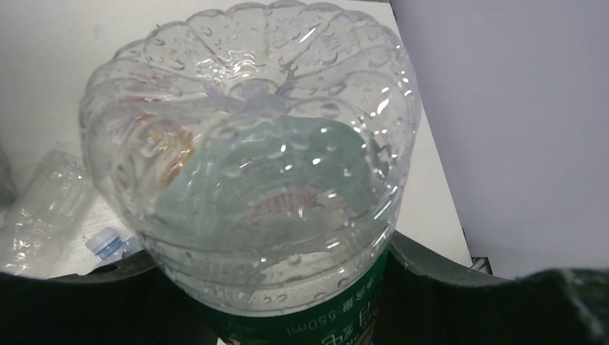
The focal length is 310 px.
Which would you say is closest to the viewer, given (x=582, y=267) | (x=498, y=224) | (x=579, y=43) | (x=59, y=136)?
(x=59, y=136)

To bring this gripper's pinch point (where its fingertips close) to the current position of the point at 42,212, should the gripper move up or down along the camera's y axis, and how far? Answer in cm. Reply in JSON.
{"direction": "down", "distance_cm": 2.4}

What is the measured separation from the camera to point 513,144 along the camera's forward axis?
0.690 meters

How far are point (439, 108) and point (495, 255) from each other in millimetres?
405

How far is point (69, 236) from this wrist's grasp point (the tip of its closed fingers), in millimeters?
372

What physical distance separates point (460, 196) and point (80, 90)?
82.4 cm

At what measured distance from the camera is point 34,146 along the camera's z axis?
37.9 cm

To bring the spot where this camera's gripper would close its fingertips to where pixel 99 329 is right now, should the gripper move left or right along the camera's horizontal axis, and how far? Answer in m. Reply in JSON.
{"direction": "left", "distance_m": 0.032}

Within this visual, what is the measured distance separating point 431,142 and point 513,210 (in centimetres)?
24.7

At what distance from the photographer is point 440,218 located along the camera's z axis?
29.51 inches

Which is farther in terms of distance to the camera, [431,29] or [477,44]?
[431,29]

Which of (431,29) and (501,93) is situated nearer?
(501,93)

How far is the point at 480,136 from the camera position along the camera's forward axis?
29.18 inches

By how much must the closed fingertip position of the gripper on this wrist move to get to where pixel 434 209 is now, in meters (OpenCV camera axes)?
(0.306, 0.063, 0.594)

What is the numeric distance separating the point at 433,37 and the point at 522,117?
0.280 metres

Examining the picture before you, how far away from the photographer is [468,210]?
0.807 m

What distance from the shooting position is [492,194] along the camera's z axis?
0.757 metres

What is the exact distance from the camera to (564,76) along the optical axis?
585 mm

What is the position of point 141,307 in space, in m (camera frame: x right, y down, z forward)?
(-0.034, 0.027, 0.064)

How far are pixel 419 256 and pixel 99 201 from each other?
0.440m

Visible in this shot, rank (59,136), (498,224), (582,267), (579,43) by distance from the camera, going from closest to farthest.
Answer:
(59,136)
(579,43)
(582,267)
(498,224)

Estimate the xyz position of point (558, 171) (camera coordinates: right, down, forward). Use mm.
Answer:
(518, -10, 640)

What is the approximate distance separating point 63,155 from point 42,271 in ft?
0.444

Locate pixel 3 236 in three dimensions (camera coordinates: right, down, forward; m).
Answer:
(-0.320, 0.063, 0.323)

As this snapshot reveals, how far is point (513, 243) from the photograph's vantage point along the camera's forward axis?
75.2 cm

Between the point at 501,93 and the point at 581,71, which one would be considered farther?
the point at 501,93

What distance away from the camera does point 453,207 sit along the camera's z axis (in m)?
0.784
